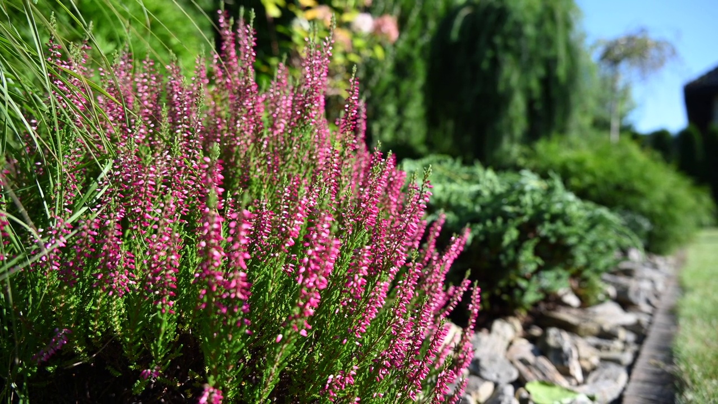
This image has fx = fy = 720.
The rock at column 589, row 318 has a depth from the camera of 1559 mm.
Going straight from the rock at column 589, row 318 to point column 84, row 306 covers 1102 mm.
As for point column 479, row 247 and point column 84, row 306, the farther away is point column 479, row 247.
Point column 222, row 324 sits 739 mm from the camera.
The depth of point column 146, row 205 is 798 mm.
